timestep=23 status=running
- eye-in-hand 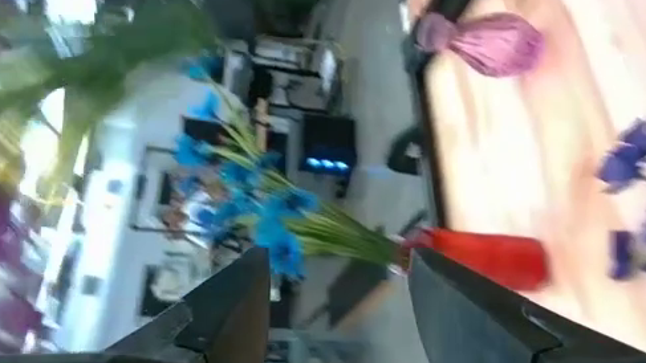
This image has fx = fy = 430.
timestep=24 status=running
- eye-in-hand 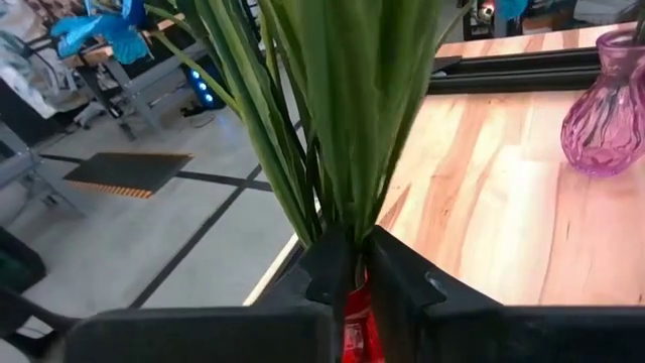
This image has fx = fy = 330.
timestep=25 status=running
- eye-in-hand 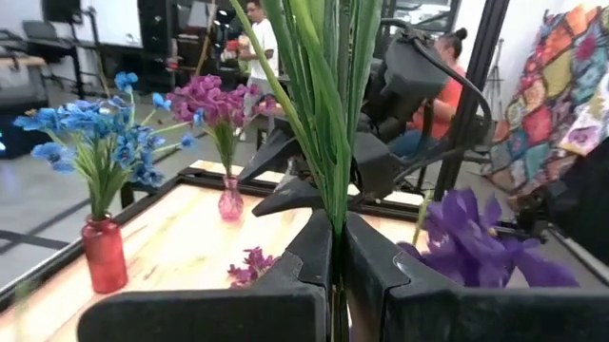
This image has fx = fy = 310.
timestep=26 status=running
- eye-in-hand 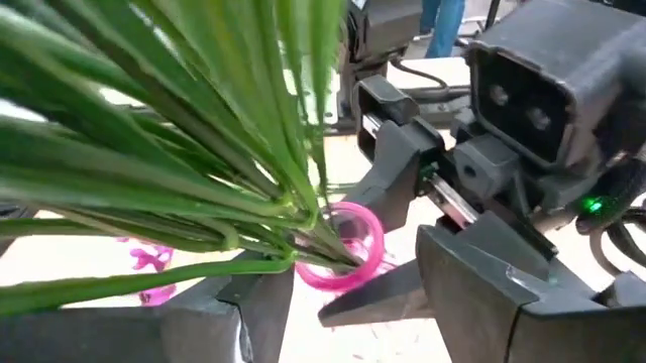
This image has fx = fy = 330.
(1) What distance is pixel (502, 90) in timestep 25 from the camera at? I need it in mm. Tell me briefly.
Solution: 3627 millimeters from the camera.
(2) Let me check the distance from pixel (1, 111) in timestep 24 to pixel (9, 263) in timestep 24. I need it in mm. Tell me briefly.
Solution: 2870 millimeters
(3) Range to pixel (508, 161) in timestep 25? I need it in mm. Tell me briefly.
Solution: The camera is 3299 millimeters from pixel (508, 161) in timestep 25.
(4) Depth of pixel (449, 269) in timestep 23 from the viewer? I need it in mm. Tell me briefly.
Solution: That's 91 millimeters.
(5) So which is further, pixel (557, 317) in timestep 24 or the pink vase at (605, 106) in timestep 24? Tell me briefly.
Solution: the pink vase at (605, 106) in timestep 24
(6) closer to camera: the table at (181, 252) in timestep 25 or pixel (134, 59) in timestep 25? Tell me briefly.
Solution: Going with the table at (181, 252) in timestep 25.
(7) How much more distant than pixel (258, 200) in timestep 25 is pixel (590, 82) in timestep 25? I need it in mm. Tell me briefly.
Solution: Pixel (590, 82) in timestep 25 is 1405 millimeters farther back.
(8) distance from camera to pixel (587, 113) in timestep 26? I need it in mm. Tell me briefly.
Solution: The camera is 101 millimeters from pixel (587, 113) in timestep 26.
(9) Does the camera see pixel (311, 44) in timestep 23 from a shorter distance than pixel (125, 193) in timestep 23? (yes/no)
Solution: no
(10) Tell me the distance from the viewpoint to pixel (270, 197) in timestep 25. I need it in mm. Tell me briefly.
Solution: Roughly 333 millimeters.
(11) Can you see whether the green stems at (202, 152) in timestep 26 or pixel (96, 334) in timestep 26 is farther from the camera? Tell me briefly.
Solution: The green stems at (202, 152) in timestep 26 lies farther out.
